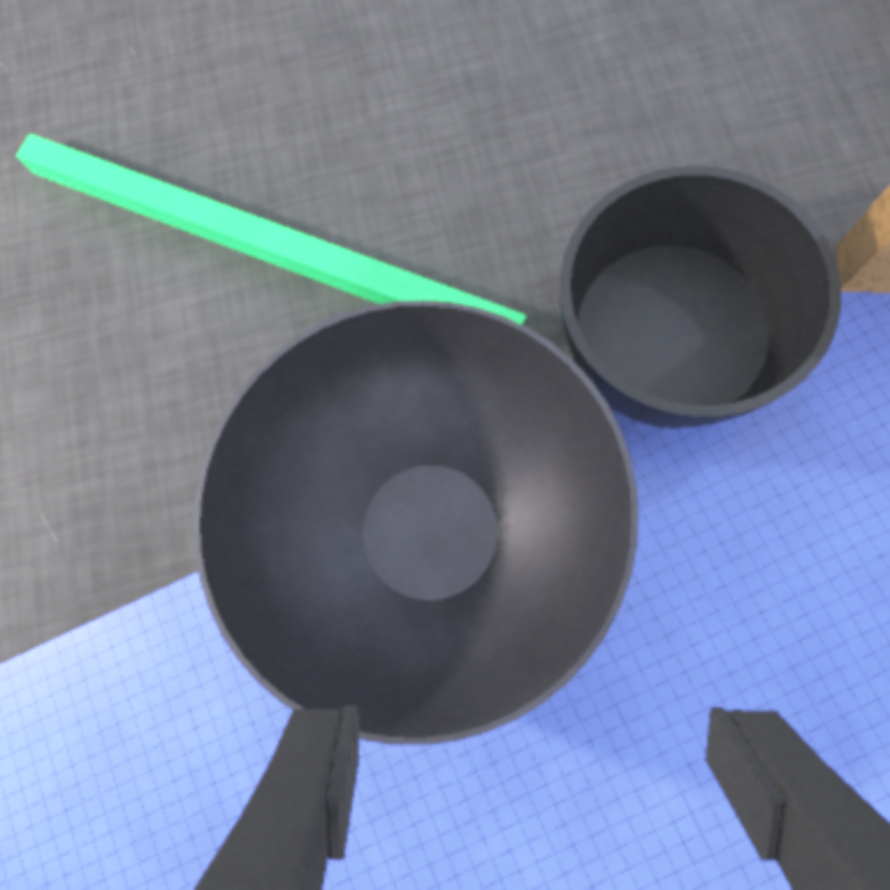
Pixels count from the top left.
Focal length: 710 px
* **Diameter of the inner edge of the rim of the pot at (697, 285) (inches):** 4 inches
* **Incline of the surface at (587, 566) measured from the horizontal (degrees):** 61 deg
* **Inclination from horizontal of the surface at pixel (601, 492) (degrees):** 68 deg
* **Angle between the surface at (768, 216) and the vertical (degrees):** 7 deg
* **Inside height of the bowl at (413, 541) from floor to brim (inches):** 3 inches
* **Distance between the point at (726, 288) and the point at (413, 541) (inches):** 7 inches
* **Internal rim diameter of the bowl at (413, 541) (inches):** 6 inches
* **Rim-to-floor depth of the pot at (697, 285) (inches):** 2 inches
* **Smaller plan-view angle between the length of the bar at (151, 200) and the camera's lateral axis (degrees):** 24 deg
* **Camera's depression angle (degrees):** 75 deg
